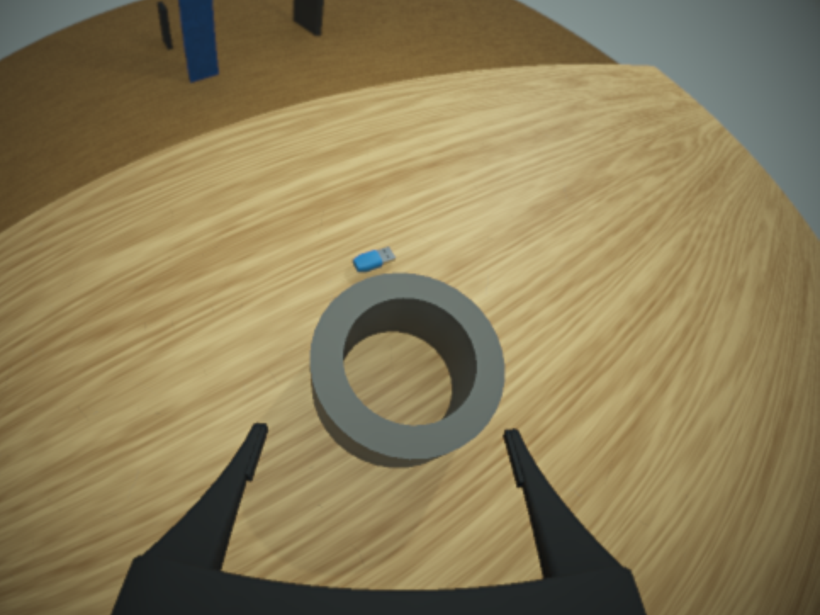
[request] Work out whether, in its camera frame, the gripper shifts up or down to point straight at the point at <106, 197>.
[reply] up
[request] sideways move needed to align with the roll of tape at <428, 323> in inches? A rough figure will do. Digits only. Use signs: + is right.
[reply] +1
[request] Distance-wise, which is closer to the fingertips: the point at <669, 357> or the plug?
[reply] plug
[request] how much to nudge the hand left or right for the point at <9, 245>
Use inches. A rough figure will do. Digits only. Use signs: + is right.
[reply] -14
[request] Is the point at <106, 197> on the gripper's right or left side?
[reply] left
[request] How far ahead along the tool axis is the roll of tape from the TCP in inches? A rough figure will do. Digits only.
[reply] 4
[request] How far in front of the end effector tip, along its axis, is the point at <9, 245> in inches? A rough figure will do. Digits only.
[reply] 5
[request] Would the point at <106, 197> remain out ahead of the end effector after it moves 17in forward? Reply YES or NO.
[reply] NO.
